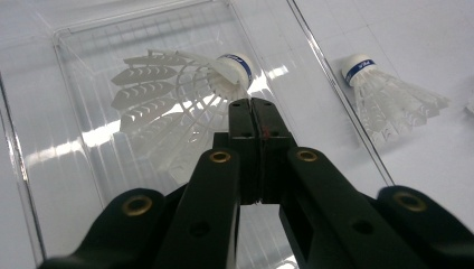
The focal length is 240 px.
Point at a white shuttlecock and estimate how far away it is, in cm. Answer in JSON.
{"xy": [397, 105], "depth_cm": 16.7}
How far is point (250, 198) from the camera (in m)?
0.09
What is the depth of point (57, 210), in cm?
16.3
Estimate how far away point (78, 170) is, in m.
0.17
